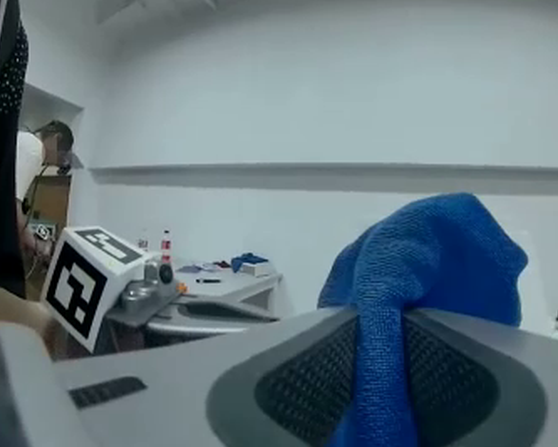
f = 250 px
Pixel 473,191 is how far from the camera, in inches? 47.5 in
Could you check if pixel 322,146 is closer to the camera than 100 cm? no
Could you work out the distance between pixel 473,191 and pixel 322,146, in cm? 100.7 cm
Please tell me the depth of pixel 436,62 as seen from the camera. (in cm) 118.8 cm
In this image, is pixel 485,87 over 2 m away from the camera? no
